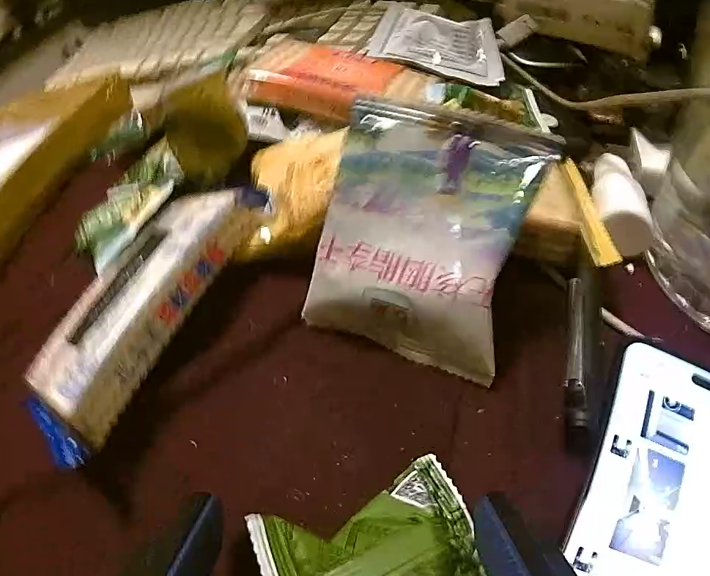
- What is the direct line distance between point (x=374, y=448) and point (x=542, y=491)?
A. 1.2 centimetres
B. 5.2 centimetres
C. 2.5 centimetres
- B.
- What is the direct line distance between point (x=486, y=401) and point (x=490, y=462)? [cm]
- 2.0 centimetres
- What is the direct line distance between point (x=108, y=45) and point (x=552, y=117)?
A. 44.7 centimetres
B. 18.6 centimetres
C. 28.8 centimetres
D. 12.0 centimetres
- A.
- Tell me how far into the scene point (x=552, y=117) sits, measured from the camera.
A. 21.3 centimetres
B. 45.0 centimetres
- A.
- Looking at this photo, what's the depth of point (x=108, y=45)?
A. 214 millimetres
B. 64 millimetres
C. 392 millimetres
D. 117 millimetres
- C.
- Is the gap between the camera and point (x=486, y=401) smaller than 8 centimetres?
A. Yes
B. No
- B.
